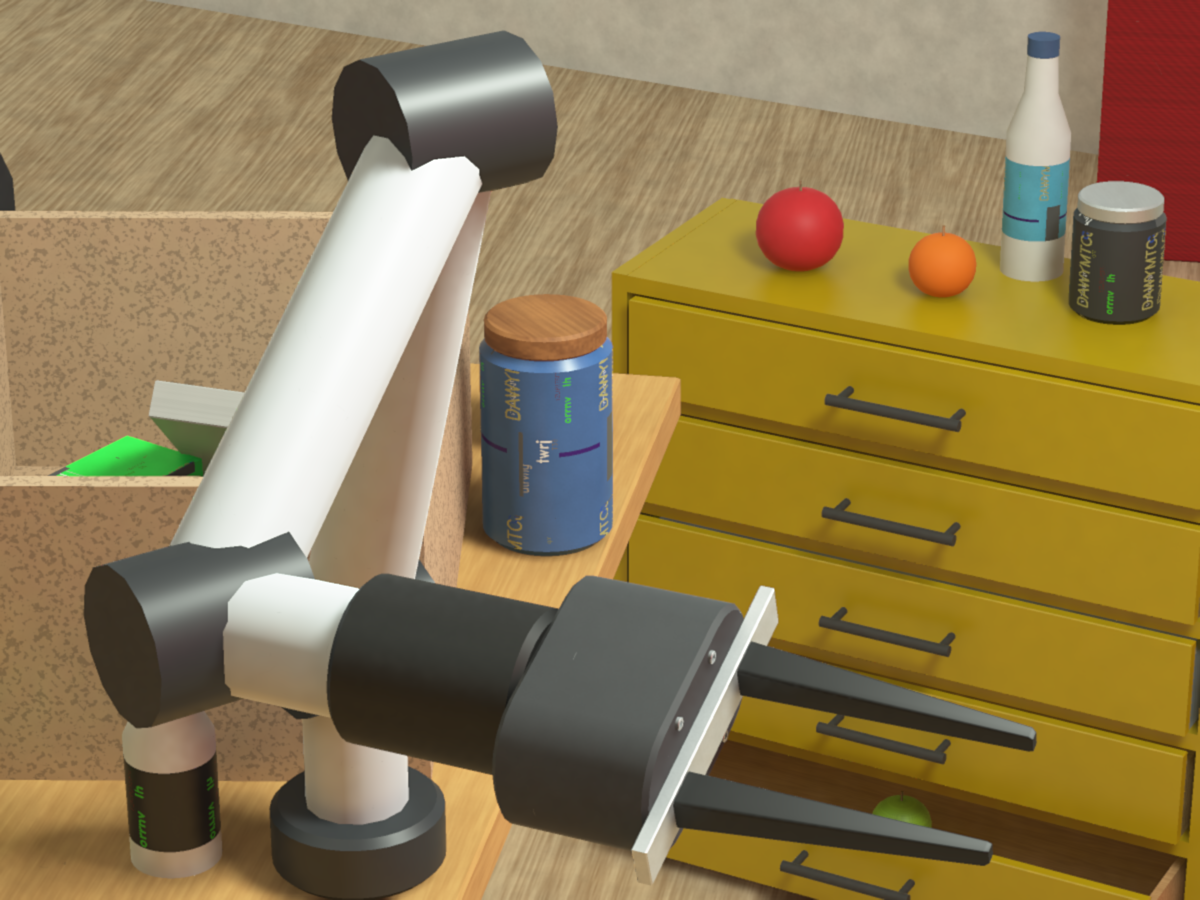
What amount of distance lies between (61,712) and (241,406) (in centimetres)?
43.3

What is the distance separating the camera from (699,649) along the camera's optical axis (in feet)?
3.941

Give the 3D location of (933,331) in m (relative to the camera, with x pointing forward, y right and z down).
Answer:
(2.973, 0.304, -0.108)

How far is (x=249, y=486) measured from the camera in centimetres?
128.5

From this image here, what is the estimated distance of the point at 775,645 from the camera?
3180mm

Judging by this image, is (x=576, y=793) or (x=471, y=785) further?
(x=471, y=785)

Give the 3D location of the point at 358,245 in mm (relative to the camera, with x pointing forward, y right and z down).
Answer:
(1336, -99, -84)

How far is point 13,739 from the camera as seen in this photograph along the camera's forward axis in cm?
170.2

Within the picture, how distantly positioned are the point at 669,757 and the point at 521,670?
66 mm

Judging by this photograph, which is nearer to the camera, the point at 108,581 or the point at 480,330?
the point at 108,581

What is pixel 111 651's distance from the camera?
127.8 centimetres

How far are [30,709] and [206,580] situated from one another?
467 millimetres

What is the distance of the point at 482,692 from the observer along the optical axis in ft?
3.960

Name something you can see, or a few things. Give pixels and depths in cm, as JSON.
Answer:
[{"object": "jar", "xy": [546, 424], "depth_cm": 190.9}]

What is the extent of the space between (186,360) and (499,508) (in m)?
0.235

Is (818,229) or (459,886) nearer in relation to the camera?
(459,886)

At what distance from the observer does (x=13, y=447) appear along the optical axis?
2057mm

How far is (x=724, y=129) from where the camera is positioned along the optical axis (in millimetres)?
5322
